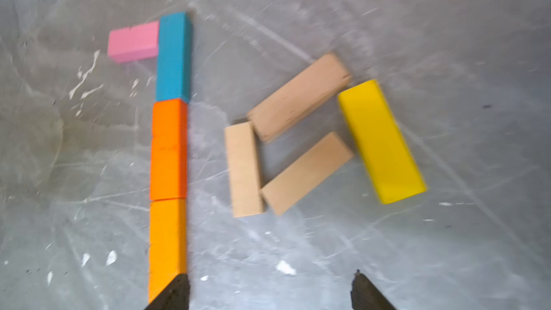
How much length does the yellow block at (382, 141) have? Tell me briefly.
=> Roughly 9.1 centimetres at its longest.
